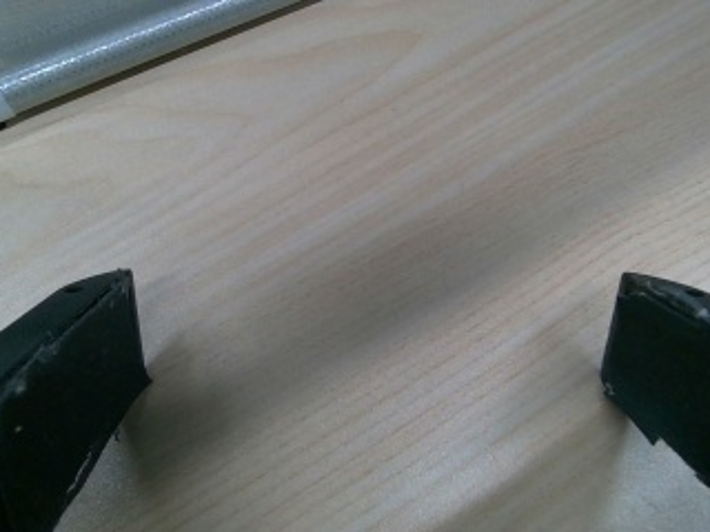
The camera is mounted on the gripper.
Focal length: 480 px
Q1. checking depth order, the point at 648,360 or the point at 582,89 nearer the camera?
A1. The point at 648,360.

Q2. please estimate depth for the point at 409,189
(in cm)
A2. 12.1 cm.

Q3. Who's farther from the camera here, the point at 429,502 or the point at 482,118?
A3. The point at 482,118.

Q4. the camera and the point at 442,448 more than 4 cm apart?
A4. Yes.

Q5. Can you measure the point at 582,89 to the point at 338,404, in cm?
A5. 11.1 cm.

